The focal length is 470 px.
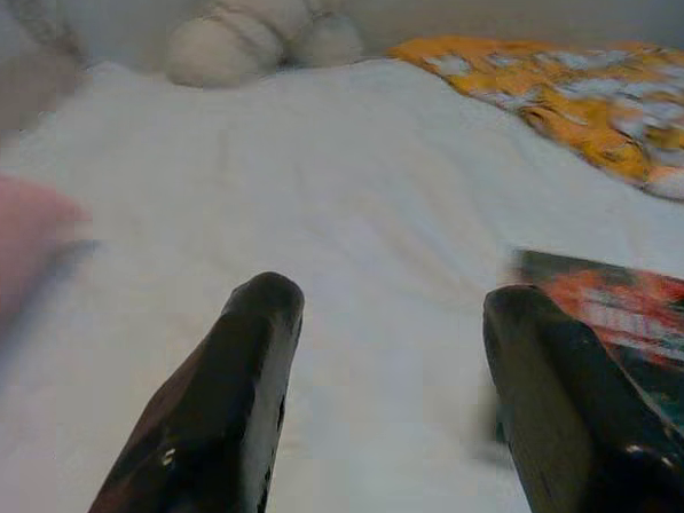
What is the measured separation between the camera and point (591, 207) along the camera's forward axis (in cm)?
51.3

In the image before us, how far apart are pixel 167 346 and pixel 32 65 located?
80.6cm

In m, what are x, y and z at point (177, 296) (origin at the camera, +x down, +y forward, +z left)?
(0.033, 0.390, 0.138)

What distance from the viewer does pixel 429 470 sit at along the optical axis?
25.6 cm

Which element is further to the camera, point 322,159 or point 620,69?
point 620,69

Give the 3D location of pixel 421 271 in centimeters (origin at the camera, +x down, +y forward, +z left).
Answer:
(1.4, 41.2, -7.1)

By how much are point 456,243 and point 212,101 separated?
607 mm

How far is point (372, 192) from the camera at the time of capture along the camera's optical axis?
55.0 centimetres

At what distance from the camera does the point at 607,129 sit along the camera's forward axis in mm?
673

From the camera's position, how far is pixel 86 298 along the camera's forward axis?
1.276 ft

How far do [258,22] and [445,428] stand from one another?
947mm

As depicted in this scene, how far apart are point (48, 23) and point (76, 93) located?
0.174 meters

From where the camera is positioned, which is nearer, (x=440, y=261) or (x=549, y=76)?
(x=440, y=261)

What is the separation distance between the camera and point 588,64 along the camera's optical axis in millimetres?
1118

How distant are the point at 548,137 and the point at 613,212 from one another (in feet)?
0.752

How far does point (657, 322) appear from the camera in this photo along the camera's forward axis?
33.7cm

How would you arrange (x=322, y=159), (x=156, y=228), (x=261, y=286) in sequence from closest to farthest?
(x=261, y=286)
(x=156, y=228)
(x=322, y=159)

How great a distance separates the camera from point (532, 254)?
1.383 feet

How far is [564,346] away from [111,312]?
0.374 metres

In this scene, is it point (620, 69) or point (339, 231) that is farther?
point (620, 69)

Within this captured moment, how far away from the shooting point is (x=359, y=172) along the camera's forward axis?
23.54 inches

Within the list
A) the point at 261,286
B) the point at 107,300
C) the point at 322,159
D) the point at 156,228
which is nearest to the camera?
the point at 261,286

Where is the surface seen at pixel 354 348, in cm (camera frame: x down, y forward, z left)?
(6.6, 33.3, -0.9)
